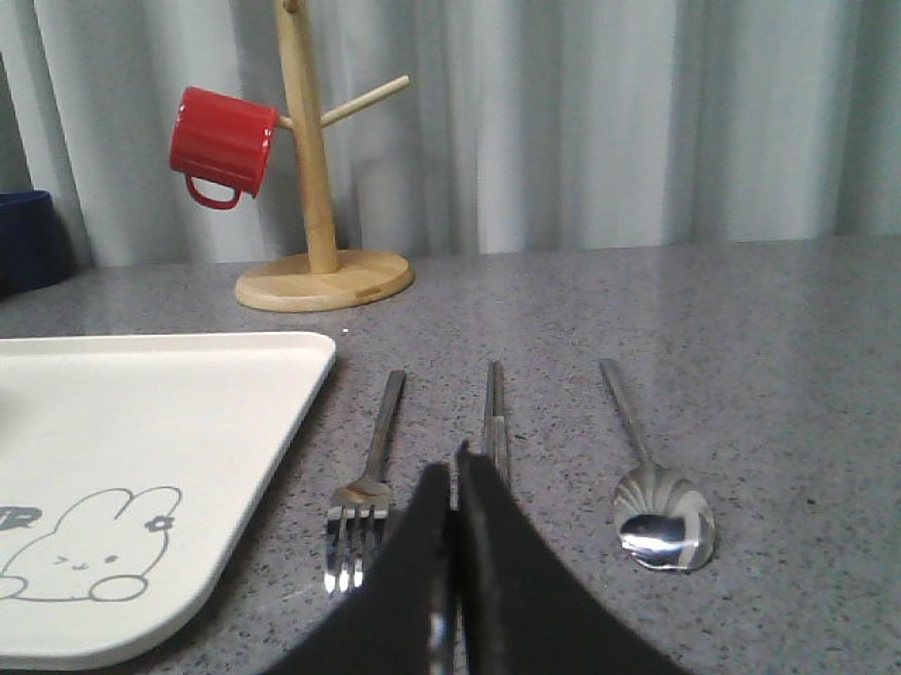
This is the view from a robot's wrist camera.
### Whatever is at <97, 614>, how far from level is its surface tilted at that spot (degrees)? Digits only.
3

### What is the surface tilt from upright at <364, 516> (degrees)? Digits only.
76

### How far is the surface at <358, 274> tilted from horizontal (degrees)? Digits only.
1

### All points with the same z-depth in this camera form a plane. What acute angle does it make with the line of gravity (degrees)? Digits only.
22

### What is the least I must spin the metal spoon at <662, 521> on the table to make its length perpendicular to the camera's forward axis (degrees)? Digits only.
80

